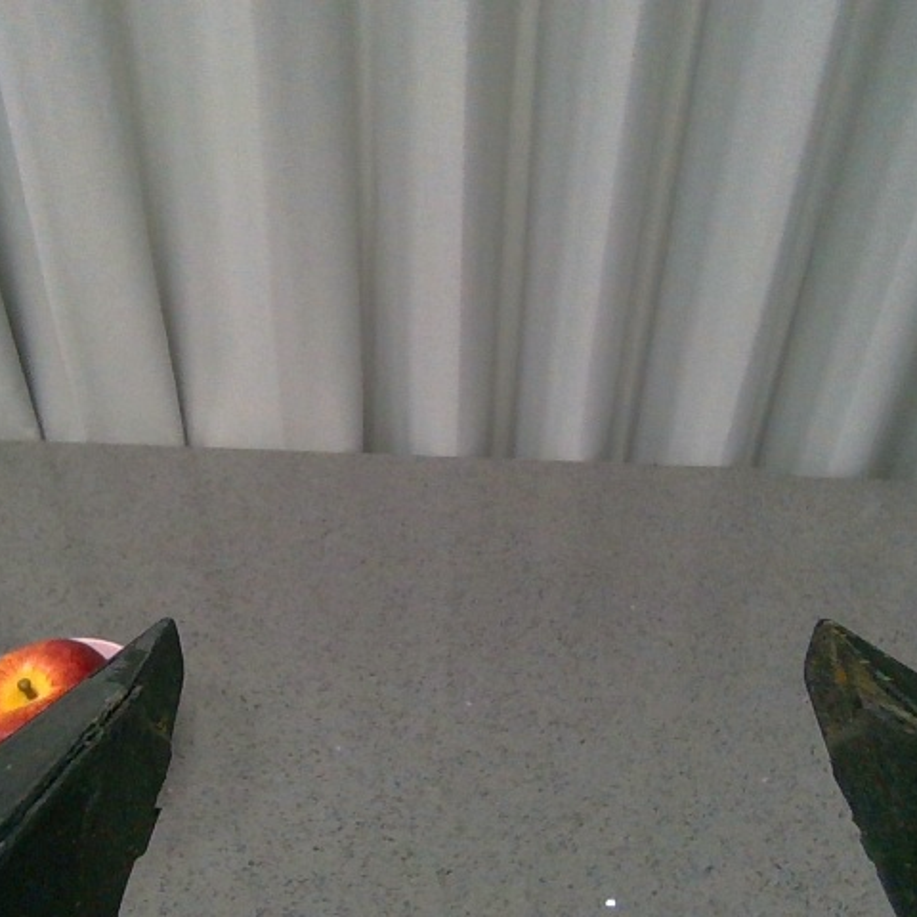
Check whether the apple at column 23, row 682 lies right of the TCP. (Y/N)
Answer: N
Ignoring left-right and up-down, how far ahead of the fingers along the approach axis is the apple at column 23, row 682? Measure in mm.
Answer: 197
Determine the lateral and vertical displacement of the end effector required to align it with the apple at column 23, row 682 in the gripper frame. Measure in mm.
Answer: 206 left, 213 down
